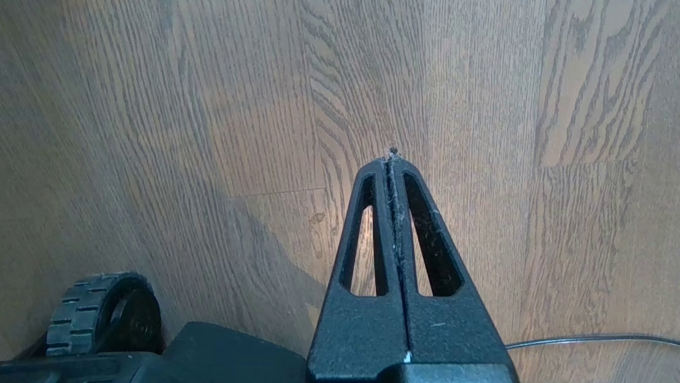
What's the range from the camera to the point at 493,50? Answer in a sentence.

The z-distance from the camera to the point at 493,50 is 40.8 cm.

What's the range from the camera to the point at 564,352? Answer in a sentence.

The z-distance from the camera to the point at 564,352 is 56.4 cm.

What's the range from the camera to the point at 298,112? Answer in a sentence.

The z-distance from the camera to the point at 298,112 is 44.6 cm.

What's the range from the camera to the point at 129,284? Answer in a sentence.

The z-distance from the camera to the point at 129,284 is 50.2 cm.

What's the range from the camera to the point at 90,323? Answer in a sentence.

The z-distance from the camera to the point at 90,323 is 43.4 cm.

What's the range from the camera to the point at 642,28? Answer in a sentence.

The z-distance from the camera to the point at 642,28 is 39.4 cm.

